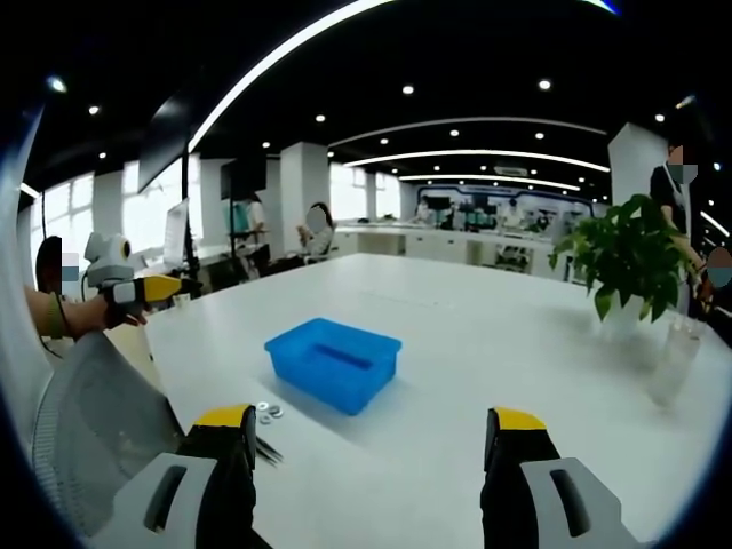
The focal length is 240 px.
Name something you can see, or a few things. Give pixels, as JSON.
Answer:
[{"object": "clear glass", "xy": [675, 360]}]

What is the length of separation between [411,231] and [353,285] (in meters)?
2.455

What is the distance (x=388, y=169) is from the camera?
554.8cm

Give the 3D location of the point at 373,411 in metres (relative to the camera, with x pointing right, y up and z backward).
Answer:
(0.005, -0.146, -0.273)

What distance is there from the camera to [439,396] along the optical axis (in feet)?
0.963

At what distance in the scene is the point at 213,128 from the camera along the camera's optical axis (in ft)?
8.260

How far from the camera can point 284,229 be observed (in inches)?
171.12

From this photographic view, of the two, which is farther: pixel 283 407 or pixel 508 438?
pixel 283 407

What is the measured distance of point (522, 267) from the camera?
3.866 m

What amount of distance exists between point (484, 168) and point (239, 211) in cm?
532.0

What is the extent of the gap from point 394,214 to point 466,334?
5.630 meters

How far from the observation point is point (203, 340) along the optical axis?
1.383 feet

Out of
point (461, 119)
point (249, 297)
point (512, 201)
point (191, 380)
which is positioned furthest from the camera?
point (512, 201)

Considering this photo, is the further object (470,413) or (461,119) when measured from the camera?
(461,119)

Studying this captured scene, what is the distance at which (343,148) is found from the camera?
4.440m

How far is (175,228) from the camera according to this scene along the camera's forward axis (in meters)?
0.692

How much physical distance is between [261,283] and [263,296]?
17.6cm

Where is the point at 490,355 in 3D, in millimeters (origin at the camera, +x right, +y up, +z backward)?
(211, -109, -375)
